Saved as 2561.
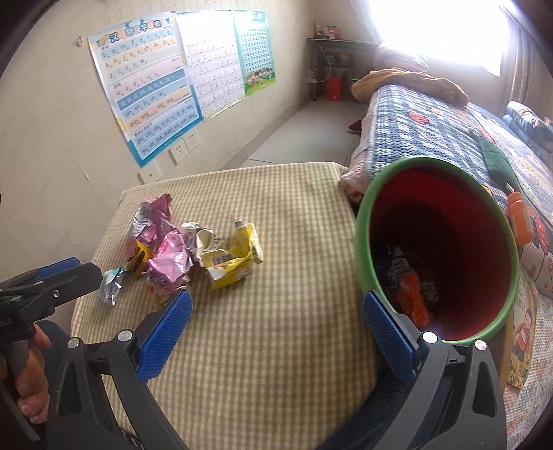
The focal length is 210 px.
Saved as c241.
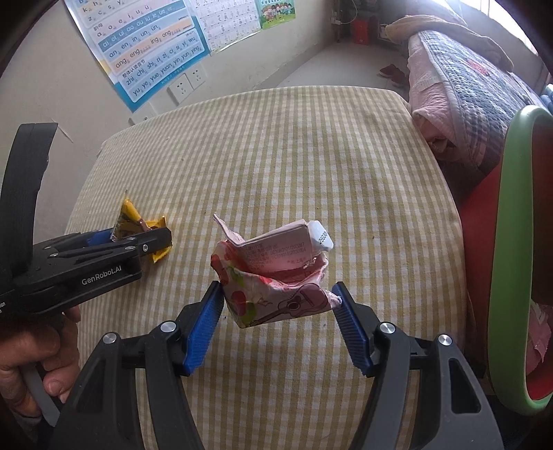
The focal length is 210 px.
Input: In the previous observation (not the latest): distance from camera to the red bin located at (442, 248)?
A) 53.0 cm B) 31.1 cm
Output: B)
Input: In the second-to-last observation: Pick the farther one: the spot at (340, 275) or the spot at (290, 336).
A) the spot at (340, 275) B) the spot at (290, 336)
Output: A)
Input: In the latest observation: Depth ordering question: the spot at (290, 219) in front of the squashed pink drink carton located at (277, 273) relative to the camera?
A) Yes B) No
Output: B)
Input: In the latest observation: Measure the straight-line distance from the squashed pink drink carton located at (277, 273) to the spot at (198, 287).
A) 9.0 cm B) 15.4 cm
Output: A)
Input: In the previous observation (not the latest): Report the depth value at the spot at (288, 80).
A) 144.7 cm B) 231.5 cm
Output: A)
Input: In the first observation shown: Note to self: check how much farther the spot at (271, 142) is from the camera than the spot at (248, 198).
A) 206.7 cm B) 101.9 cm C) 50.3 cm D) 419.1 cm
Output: B)
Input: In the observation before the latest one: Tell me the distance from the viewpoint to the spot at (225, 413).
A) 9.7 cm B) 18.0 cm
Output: B)
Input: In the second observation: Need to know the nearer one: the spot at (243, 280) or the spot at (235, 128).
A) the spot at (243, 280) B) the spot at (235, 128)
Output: A)
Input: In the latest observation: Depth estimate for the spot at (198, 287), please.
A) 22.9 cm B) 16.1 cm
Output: B)
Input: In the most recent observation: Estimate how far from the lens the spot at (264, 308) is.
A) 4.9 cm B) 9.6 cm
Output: B)
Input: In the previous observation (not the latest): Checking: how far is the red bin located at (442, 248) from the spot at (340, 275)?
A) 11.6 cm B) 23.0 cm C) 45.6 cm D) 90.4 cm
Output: B)
